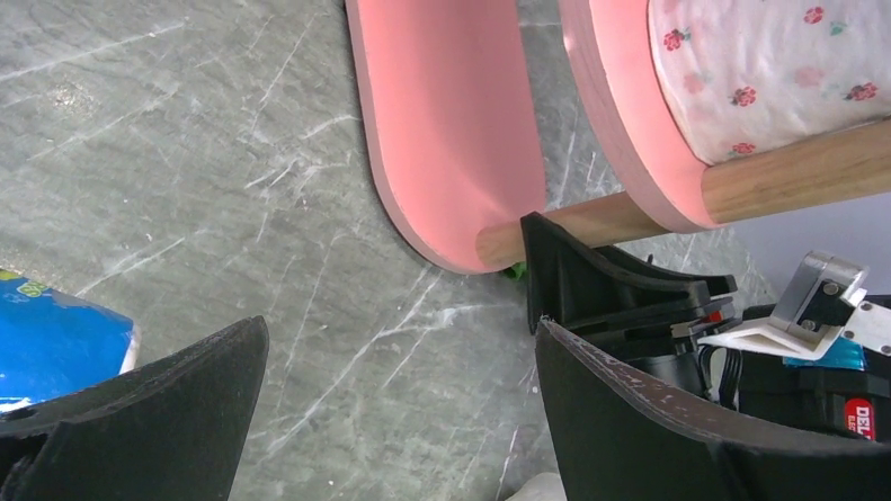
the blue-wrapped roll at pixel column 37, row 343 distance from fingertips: 4.5 inches
